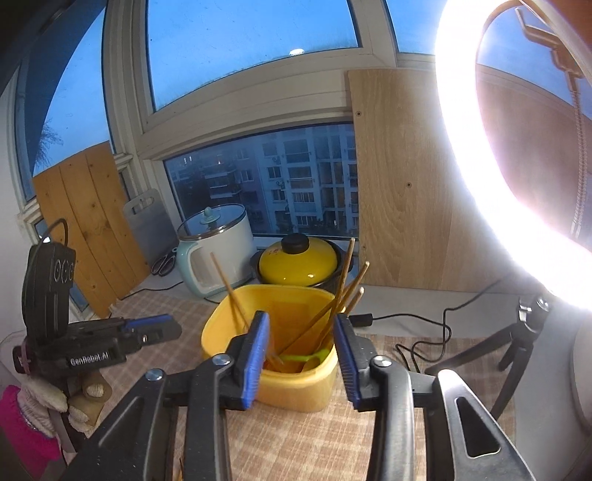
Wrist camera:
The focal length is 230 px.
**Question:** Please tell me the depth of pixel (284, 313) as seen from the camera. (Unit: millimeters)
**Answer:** The camera is 285 mm from pixel (284, 313).

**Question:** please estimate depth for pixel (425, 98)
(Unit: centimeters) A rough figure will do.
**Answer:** That's 26 cm.

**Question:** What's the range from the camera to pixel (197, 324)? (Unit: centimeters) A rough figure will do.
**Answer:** Depth: 42 cm.

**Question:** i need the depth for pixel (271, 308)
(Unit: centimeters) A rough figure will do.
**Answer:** Close to 29 cm.

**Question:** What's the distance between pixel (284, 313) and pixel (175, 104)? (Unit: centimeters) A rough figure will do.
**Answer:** I get 57 cm.

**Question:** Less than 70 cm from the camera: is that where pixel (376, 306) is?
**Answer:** yes

